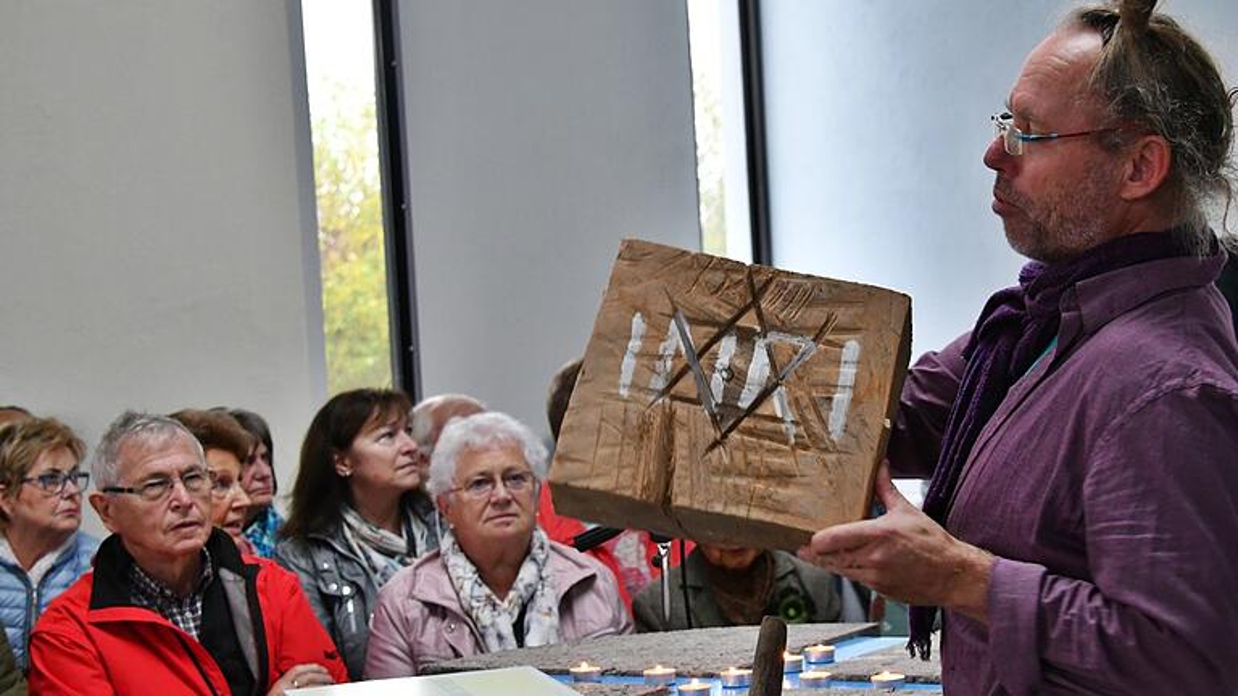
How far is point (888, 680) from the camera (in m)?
2.684
